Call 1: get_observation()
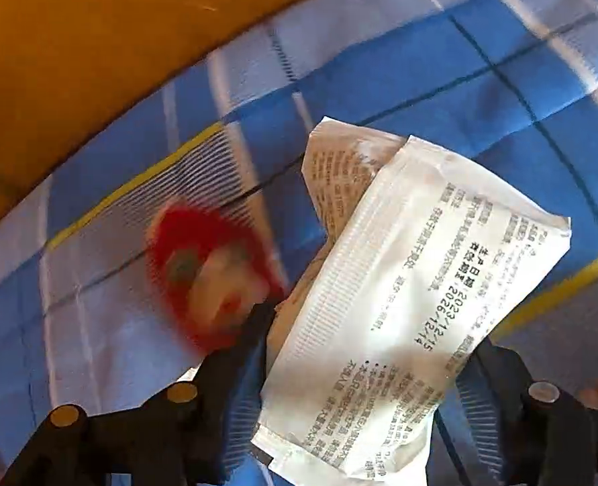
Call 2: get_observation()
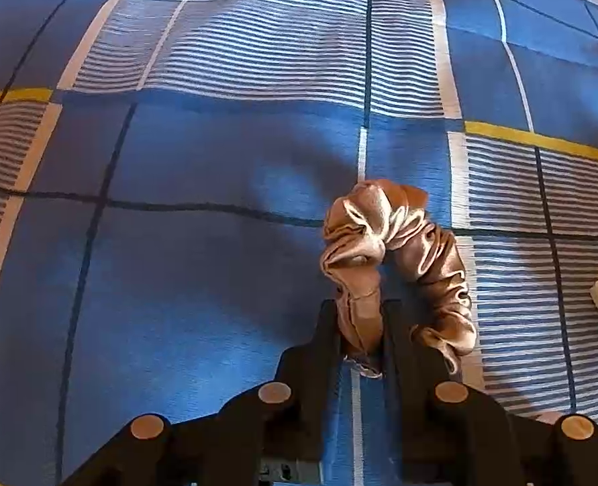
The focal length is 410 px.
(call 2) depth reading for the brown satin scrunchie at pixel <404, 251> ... 12.2 centimetres
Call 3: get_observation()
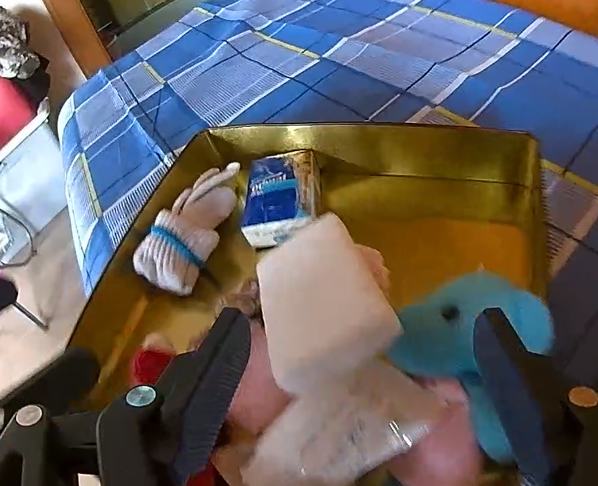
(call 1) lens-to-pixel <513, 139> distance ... 16.4 centimetres
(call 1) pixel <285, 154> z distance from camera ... 20.9 centimetres
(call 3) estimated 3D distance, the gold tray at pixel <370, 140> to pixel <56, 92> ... 168.6 centimetres
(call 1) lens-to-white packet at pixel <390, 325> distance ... 9.2 centimetres
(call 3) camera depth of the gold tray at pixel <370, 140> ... 29.3 centimetres
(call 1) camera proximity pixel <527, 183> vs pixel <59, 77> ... Pixel <527, 183>
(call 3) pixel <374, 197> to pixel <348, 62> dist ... 20.6 centimetres
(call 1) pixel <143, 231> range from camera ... 23.2 centimetres
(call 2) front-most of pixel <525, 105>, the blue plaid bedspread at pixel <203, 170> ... The blue plaid bedspread at pixel <203, 170>
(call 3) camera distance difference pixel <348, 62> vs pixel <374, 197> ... 12.1 centimetres
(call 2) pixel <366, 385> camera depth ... 12.0 centimetres
